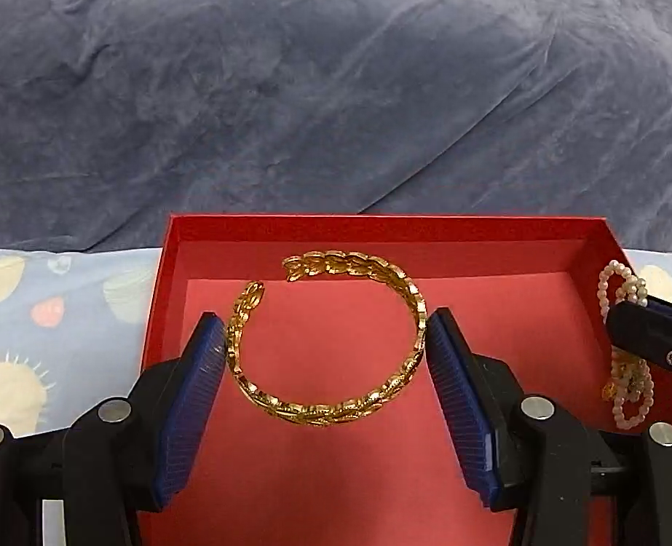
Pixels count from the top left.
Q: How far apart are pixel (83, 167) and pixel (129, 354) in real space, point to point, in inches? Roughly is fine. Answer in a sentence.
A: Between pixel (83, 167) and pixel (129, 354), the distance is 22 inches.
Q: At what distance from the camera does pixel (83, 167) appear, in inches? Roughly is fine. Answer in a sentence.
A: In camera coordinates, pixel (83, 167) has a depth of 24 inches.
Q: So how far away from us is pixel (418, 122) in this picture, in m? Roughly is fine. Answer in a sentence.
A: Pixel (418, 122) has a depth from the camera of 0.62 metres.
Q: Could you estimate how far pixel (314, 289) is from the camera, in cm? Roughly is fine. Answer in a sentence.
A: The camera is separated from pixel (314, 289) by 24 centimetres.
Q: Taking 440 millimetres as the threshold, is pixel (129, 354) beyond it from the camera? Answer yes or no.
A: No.
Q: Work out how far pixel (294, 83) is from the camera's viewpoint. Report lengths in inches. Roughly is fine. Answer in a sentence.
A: In this image, the depth of pixel (294, 83) is roughly 23 inches.
